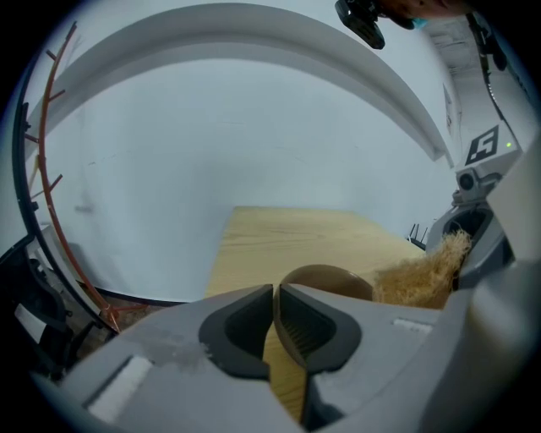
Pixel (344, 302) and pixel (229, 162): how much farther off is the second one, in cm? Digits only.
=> 36
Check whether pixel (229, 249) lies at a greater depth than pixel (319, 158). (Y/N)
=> N
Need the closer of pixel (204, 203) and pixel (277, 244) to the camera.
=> pixel (277, 244)
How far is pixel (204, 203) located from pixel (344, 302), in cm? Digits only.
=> 51
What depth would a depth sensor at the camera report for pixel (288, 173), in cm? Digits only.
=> 48
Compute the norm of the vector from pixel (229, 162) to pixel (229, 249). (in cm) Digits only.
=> 31
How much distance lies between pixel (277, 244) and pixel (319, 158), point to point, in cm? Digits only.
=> 41
